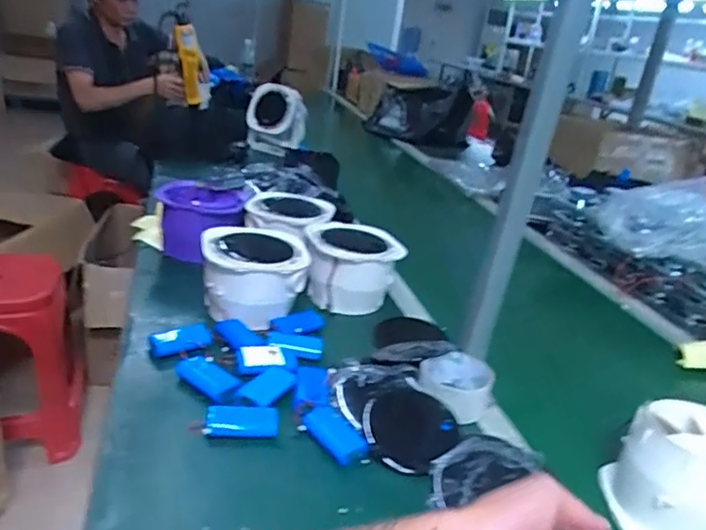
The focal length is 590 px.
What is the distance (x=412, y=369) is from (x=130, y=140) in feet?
6.552

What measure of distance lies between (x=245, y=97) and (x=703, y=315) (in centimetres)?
197.5

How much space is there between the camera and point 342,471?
1.909 feet

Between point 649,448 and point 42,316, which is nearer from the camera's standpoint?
point 649,448

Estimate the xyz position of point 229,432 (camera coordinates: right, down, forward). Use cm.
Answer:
(-12.2, 16.6, 58.0)

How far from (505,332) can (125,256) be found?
1.280 m

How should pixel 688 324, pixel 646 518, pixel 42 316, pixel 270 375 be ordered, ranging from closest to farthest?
1. pixel 646 518
2. pixel 270 375
3. pixel 688 324
4. pixel 42 316

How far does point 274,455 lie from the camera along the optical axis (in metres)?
0.583

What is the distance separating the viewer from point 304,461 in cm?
58.4

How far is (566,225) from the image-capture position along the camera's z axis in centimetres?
138.8

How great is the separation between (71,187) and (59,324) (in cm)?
122.5

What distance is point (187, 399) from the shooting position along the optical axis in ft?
2.048

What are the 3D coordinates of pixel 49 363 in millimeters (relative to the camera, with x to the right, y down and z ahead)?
(-738, 239, 1425)

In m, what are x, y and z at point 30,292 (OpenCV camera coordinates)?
(-0.761, 0.064, 1.383)

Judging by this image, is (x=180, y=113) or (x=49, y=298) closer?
(x=49, y=298)

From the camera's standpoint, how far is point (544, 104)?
641mm

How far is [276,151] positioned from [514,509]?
6.012 feet

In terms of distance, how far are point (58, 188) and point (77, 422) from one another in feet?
4.373

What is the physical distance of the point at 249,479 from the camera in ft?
1.849

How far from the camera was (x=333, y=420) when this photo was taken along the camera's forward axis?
619 millimetres

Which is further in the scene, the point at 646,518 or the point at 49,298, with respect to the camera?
the point at 49,298

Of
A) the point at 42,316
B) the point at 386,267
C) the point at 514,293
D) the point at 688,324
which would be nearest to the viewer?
the point at 386,267

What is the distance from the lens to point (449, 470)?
572 mm
